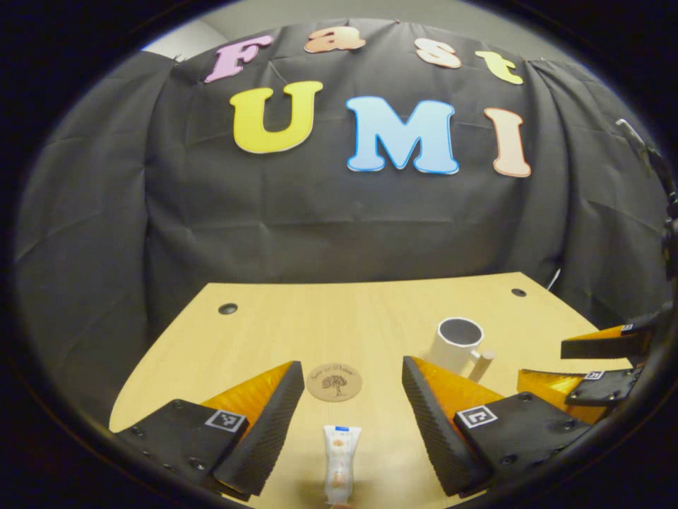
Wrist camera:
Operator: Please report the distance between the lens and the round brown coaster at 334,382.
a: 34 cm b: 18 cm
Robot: a: 34 cm
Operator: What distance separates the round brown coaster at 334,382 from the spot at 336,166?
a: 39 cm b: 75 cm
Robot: b: 75 cm
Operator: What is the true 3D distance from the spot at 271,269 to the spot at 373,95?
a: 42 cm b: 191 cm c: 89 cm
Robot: c: 89 cm
